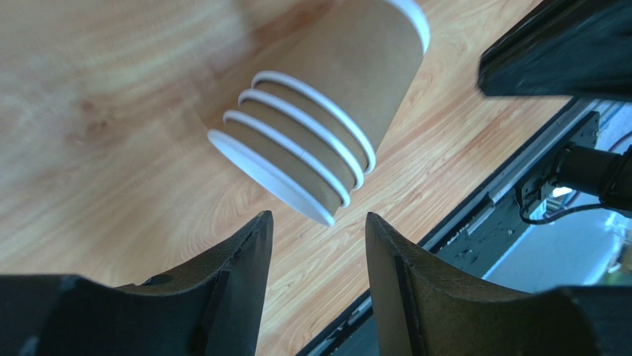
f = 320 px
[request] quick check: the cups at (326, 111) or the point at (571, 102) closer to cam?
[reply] It looks like the cups at (326, 111) is nearer.
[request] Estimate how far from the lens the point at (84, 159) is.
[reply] 17.8 centimeters.
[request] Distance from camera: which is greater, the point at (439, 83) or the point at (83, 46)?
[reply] The point at (439, 83) is farther.
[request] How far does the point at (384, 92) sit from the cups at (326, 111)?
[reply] The distance is about 4.1 centimeters.
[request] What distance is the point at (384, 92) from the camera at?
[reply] The camera is 17.4 centimeters from the point at (384, 92).
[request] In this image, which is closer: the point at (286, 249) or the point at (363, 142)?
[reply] It looks like the point at (363, 142) is nearer.
